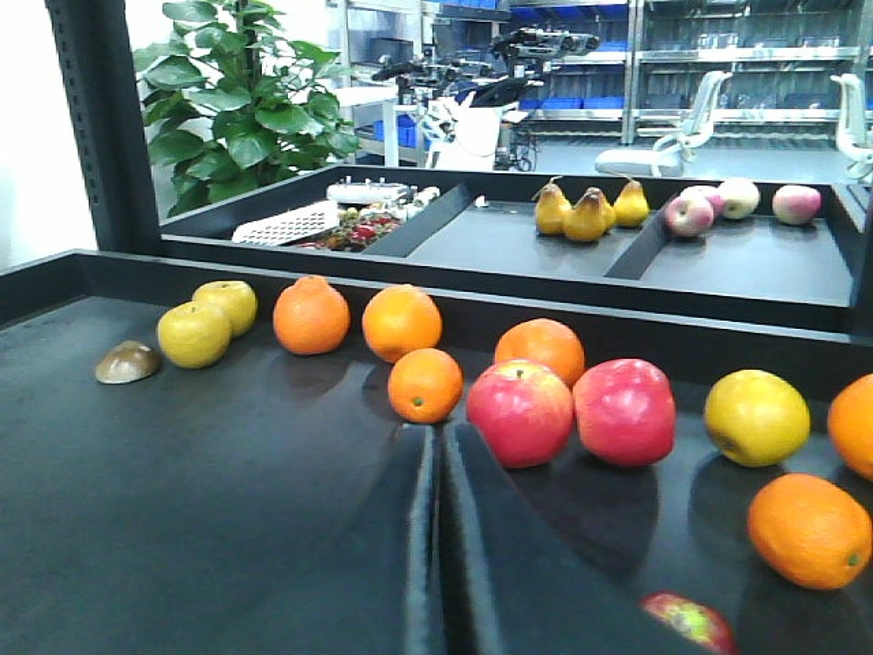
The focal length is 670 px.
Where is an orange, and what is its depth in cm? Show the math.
Pixel: (810, 531)
Endpoints: (775, 569), (845, 493)
Size in the image = sqrt((845 - 775)**2 + (569 - 493)**2) = 103 px
Actual size ~ 6.9 cm
Distance = focal length * actual size / size in the image = 670 * 6.9 / 103 = 44.9 cm
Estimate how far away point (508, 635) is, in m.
0.061
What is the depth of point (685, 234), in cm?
122.0
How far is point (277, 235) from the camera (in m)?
1.264
